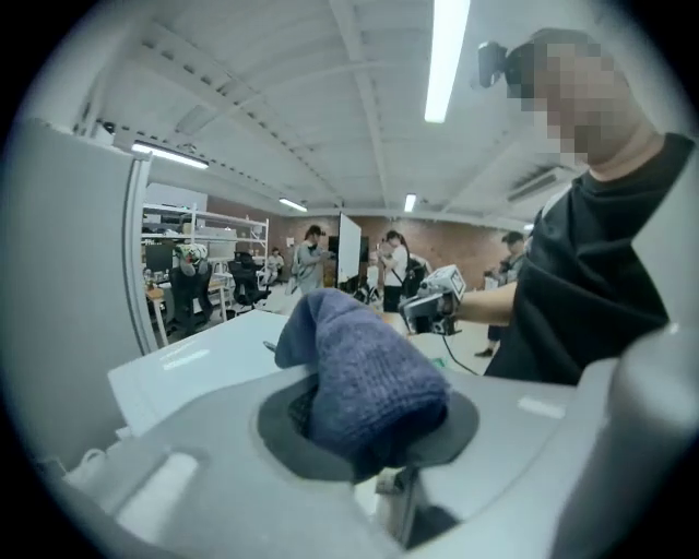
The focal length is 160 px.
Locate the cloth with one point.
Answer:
(367, 377)

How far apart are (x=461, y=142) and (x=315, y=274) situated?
2.800 metres

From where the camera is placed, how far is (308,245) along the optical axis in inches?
90.95

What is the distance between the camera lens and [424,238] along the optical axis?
450.8 cm

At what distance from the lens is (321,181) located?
340.2 centimetres

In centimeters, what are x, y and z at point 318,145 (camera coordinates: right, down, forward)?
(-58.8, -204.6, 212.5)

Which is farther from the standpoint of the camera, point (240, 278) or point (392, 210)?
point (392, 210)

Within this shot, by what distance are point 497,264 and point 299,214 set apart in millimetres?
6420

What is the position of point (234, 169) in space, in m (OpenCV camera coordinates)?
(-2.515, -2.226, 2.581)

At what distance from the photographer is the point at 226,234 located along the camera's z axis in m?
3.803

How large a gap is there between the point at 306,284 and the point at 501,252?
5.386 metres

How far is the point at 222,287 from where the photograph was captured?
1846 millimetres

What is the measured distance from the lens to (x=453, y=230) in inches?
169.14

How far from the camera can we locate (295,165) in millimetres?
2482

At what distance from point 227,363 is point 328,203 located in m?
5.299

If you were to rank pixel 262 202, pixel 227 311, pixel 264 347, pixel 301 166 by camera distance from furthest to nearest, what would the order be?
pixel 262 202 > pixel 301 166 > pixel 227 311 > pixel 264 347

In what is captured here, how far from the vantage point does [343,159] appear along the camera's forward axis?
8.386 ft

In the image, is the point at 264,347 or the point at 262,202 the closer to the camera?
the point at 264,347
